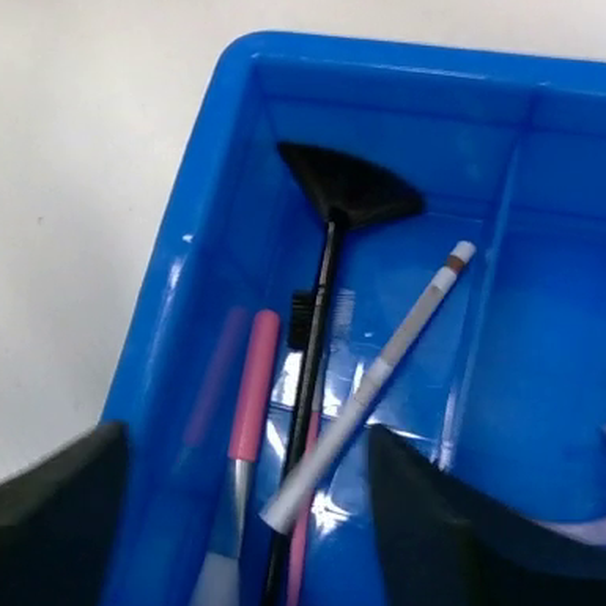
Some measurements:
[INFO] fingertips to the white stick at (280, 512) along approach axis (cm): 1.1
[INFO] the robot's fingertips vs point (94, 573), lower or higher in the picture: higher
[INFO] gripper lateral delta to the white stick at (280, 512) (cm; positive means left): -1.0
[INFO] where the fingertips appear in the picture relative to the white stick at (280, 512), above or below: above
